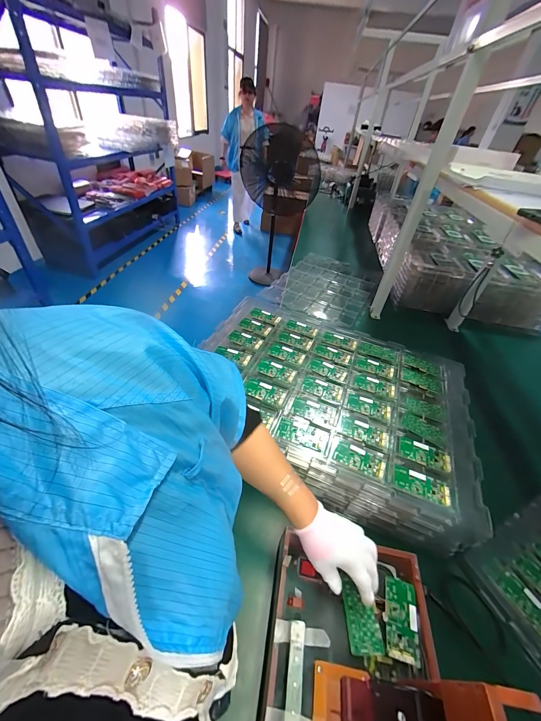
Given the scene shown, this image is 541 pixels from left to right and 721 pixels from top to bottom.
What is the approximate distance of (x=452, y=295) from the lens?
114.3 cm

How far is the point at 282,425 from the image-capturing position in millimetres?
570

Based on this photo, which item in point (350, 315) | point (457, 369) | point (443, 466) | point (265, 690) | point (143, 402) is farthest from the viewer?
point (350, 315)

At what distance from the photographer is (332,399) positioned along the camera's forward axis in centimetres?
63.0

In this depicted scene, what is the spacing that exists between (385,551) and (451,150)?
1.079 m

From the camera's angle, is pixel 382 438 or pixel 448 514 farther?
pixel 382 438

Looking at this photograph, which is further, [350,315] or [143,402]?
[350,315]

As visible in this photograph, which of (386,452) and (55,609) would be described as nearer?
(55,609)

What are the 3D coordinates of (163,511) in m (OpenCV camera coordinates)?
(-0.078, 0.110, 0.201)

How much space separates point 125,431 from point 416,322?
124.0 cm

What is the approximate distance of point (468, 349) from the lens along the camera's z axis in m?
1.063

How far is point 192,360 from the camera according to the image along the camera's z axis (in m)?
0.272

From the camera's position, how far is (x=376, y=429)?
1.898 feet

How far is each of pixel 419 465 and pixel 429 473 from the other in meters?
0.021

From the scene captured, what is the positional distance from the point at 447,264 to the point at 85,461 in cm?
146.8

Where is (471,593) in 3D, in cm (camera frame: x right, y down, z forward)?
(38.1, 44.1, 52.3)

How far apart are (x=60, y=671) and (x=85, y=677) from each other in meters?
0.017

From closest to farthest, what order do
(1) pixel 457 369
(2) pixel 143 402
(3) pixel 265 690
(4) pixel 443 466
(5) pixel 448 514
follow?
(2) pixel 143 402 < (3) pixel 265 690 < (5) pixel 448 514 < (4) pixel 443 466 < (1) pixel 457 369

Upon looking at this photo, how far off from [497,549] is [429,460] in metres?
0.251

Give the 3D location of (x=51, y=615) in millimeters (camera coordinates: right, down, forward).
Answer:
(-110, 128, 138)

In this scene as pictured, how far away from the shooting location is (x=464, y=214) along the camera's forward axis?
5.812ft

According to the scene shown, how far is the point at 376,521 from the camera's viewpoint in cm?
54.3

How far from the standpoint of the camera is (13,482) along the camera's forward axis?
0.133m
